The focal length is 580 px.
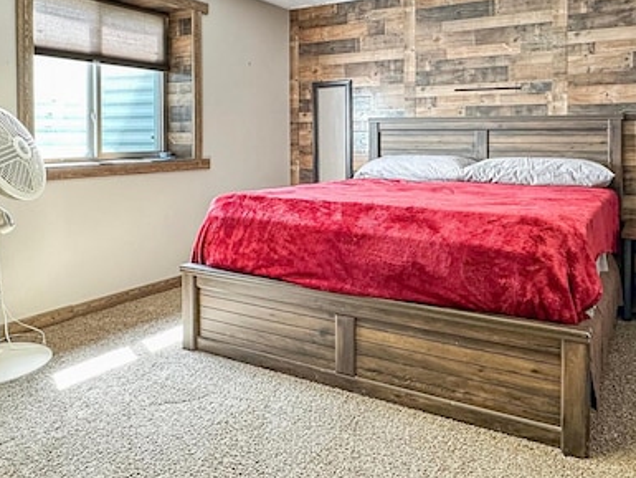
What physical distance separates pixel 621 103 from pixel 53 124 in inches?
154

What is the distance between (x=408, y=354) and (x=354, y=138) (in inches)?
124

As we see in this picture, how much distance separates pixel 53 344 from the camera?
3.36 metres

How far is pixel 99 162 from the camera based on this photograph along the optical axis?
13.5 ft

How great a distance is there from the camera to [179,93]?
4574 millimetres

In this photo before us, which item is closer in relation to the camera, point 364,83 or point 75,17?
point 75,17

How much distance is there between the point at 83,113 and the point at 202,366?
7.04 ft

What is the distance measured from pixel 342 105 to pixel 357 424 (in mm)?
3563

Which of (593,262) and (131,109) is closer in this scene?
(593,262)

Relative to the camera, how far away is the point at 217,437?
89.2 inches

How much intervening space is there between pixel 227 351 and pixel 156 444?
836 millimetres

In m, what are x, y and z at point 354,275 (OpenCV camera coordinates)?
(0.16, 0.15, 2.55)

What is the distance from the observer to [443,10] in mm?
4632

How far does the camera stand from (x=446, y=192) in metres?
3.40

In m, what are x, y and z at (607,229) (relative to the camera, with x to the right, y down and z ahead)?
(1.61, -0.06, 3.13)

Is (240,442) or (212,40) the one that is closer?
(240,442)

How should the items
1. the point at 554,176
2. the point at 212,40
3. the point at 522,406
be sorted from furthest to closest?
the point at 212,40, the point at 554,176, the point at 522,406

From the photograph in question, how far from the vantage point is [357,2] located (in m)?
5.07

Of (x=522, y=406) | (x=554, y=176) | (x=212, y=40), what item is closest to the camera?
(x=522, y=406)

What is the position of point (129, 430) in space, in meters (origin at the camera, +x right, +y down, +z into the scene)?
(-0.71, 0.73, 2.35)

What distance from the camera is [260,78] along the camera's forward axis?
5.17 meters

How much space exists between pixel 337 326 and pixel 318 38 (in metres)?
3.57

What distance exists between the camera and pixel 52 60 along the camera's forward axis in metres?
3.83
